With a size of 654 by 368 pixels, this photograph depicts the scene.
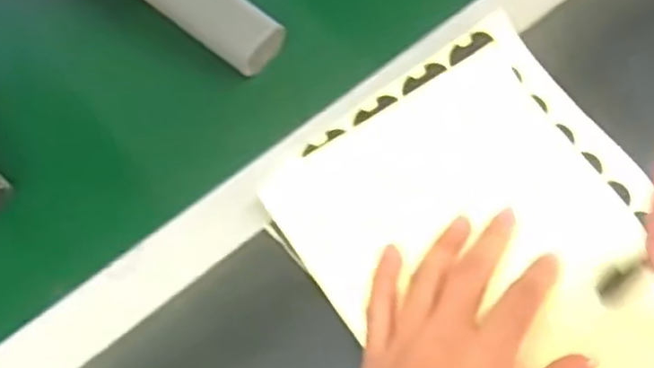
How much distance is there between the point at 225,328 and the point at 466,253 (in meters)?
0.124

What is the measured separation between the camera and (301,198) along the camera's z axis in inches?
14.42

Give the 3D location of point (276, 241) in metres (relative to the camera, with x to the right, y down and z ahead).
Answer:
(-0.023, 0.029, 0.363)

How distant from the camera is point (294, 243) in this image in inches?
14.19

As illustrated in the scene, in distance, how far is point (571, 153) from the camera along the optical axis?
0.365m

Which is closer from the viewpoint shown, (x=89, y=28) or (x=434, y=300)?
(x=434, y=300)

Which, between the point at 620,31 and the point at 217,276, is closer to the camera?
the point at 217,276

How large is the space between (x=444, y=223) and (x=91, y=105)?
0.665ft

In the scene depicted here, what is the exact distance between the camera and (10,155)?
1.318 ft

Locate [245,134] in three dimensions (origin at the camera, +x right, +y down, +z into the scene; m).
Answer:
(-0.044, -0.028, 0.432)

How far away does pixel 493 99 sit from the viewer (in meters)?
0.382

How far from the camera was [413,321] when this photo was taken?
31.1 centimetres

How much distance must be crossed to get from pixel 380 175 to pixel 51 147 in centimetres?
17.3

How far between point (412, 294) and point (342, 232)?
53 mm

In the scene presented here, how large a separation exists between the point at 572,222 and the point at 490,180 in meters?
0.047

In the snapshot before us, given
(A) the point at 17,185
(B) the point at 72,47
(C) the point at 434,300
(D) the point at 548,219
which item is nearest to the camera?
(C) the point at 434,300

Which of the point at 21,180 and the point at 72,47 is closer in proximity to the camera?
the point at 21,180

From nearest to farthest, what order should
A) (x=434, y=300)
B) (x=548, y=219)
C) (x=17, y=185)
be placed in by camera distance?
(x=434, y=300)
(x=548, y=219)
(x=17, y=185)

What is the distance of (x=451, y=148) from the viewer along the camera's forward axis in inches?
14.56

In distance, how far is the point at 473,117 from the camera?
377 millimetres

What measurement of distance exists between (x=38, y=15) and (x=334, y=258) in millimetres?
232

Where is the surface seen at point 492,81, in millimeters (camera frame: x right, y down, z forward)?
(90, -56, 385)

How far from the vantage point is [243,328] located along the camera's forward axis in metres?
0.361
